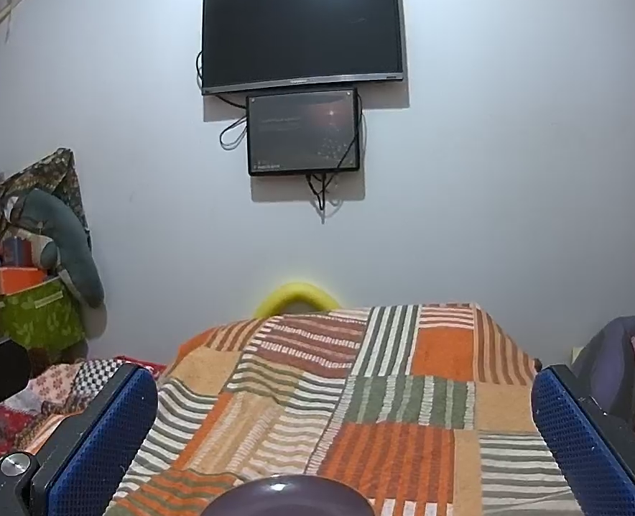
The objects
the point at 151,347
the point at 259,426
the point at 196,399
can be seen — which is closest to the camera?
the point at 259,426

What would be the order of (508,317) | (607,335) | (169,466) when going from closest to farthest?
1. (169,466)
2. (607,335)
3. (508,317)

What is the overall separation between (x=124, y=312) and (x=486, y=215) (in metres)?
1.514

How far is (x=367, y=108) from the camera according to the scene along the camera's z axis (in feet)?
4.941

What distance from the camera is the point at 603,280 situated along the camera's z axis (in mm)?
1496

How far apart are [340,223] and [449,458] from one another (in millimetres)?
1148

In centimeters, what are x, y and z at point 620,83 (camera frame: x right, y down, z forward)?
(118.0, -68.3, 134.1)

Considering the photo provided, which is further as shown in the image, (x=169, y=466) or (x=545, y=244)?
(x=545, y=244)

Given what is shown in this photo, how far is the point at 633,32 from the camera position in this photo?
50.70 inches

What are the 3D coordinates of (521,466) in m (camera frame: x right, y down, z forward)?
(0.257, 0.270, 0.481)

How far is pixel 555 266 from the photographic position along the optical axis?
59.60 inches

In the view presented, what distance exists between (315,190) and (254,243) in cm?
30.4

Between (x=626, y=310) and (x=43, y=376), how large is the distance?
6.990 ft

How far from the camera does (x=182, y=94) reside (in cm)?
158.1

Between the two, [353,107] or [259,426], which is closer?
[259,426]

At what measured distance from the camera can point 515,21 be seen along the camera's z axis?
53.72 inches

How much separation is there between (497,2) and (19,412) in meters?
2.031

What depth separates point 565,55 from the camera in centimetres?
136.0

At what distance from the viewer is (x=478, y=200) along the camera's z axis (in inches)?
59.54

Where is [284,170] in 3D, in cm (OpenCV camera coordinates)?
(-11.7, -30.0, 151.0)

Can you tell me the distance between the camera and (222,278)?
169.1 cm

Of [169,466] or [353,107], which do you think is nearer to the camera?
[169,466]

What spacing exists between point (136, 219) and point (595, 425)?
5.934 ft
